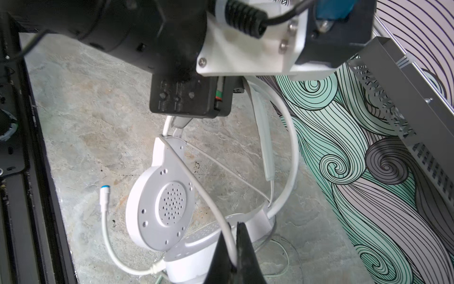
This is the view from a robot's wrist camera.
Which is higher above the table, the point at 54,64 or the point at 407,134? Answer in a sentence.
The point at 407,134 is higher.
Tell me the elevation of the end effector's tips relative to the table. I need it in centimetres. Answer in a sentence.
The drop is 35.4cm.
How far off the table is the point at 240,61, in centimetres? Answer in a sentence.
Its height is 39.2cm.
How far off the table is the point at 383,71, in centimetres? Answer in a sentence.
Its height is 37.1cm.
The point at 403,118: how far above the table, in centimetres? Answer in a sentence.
Its height is 35.3cm.
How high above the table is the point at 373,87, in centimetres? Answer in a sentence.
Its height is 34.3cm.
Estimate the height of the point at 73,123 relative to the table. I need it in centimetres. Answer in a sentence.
Its height is 0.0cm.
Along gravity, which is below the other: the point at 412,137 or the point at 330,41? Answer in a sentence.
It's the point at 412,137.
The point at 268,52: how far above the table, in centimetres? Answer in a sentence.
Its height is 40.3cm.
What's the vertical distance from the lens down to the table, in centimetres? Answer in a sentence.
It's 45.2cm up.
